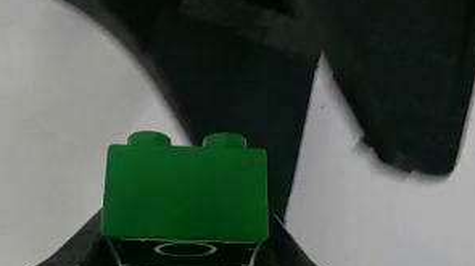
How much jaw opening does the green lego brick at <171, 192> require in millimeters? 19 millimeters
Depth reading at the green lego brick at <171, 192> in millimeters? 123 millimeters
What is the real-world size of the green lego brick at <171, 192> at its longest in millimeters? 31 millimeters
